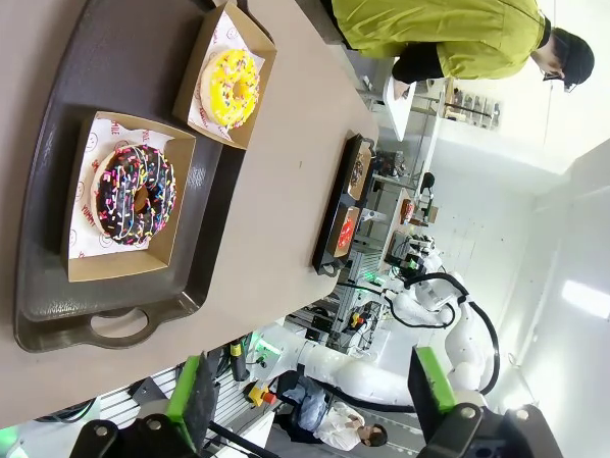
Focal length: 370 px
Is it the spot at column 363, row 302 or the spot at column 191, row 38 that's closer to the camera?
The spot at column 191, row 38, by the look of it.
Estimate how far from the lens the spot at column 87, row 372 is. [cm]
34 centimeters from the camera.
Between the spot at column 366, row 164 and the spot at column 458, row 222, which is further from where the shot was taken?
The spot at column 458, row 222 is the more distant one.
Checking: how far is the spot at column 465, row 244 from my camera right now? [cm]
It's 482 centimeters away.
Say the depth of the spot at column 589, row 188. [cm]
I'd estimate 281 centimeters.
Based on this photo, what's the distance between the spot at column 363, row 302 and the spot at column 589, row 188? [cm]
I get 251 centimeters.
